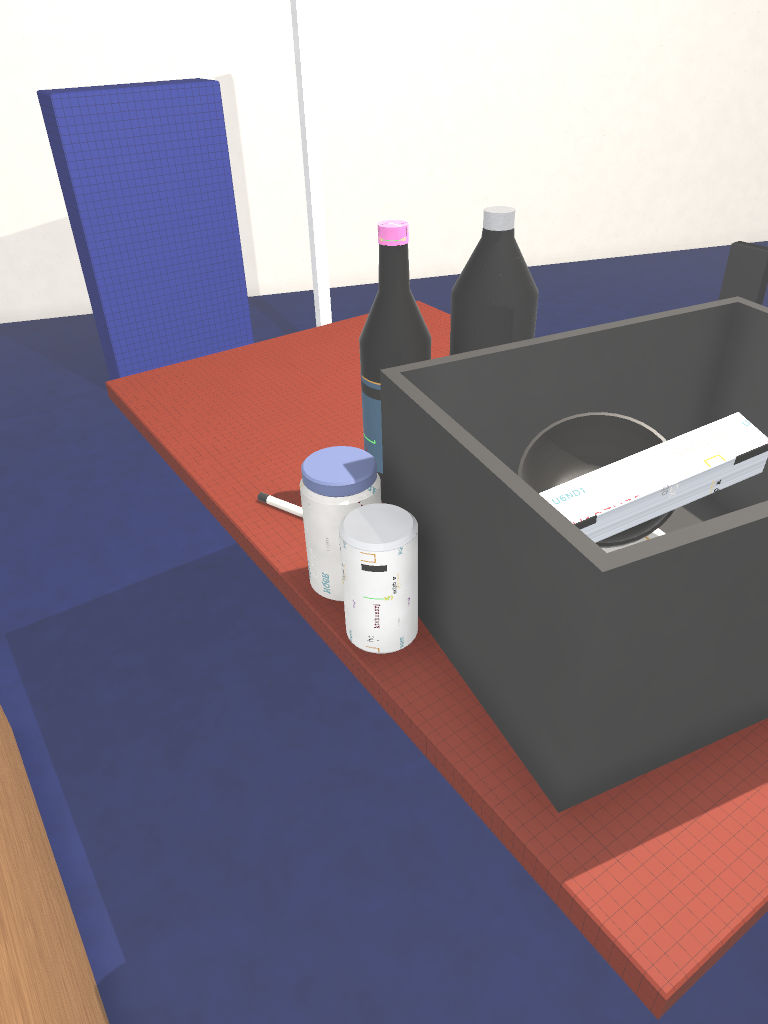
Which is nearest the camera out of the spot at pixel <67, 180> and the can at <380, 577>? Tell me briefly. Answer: The can at <380, 577>.
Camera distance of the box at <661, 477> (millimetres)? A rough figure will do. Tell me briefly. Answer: 564 millimetres or so.
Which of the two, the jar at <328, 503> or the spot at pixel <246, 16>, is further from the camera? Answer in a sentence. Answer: That's the spot at pixel <246, 16>.
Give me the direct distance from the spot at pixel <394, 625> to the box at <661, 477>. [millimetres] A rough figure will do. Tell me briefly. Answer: Somewhere around 248 millimetres.
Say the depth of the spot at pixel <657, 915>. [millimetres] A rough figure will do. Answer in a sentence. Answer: It's roughly 463 millimetres from the lens.
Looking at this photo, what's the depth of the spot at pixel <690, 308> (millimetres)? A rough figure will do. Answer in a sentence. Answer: I'd say 728 millimetres.
